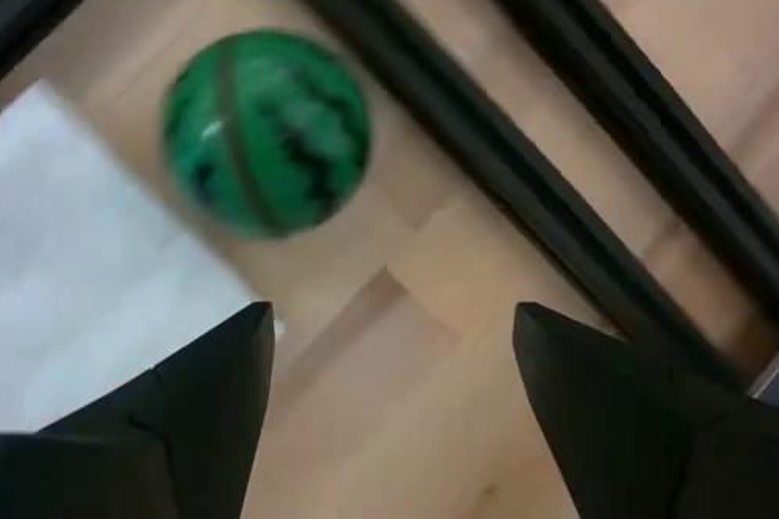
will need to grip the striped green watermelon, how wide is it
Measure in millimetres. Digits only. -> 58
What distance is the striped green watermelon from the camera at (millimetres)? Digits only. -> 134
